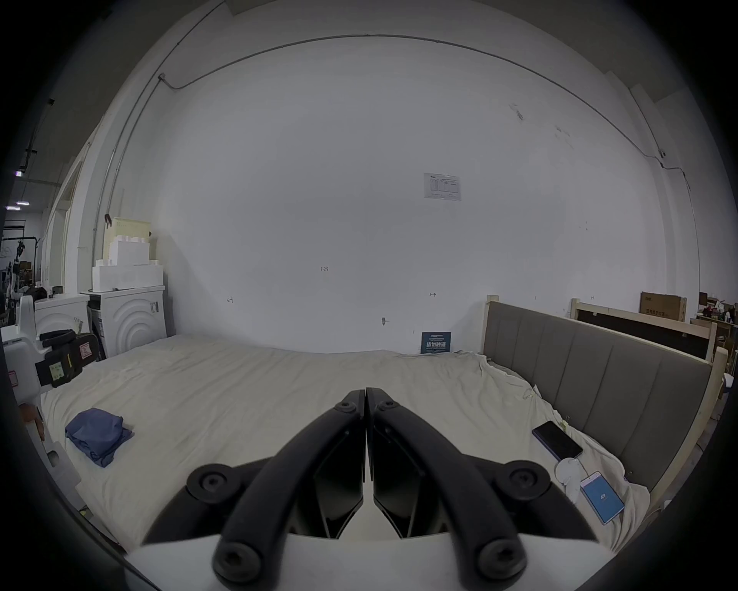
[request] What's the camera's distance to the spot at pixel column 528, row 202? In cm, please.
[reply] 112.2
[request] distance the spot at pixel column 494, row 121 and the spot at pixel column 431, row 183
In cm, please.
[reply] 80.9
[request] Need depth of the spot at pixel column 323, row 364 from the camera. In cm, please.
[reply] 99.6
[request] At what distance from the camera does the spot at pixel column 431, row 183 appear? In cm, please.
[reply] 114.2
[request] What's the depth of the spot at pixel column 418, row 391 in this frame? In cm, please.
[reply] 73.9
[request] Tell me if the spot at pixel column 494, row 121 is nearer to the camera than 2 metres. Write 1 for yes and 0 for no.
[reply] 1
